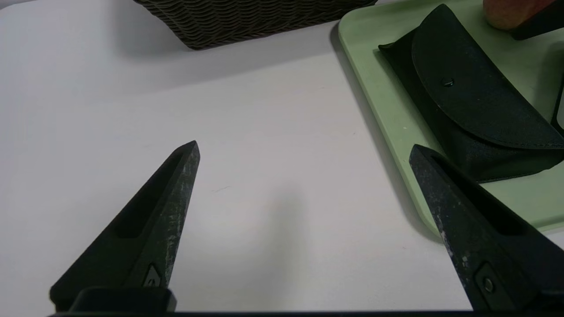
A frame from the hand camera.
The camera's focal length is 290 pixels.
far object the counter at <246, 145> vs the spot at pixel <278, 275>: the counter at <246, 145>
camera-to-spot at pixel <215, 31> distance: 300 millimetres
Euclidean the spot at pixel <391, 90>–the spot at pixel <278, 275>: 201 millimetres
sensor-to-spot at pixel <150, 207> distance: 82 millimetres
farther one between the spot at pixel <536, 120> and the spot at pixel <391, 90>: the spot at pixel <391, 90>
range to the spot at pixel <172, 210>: 90 millimetres
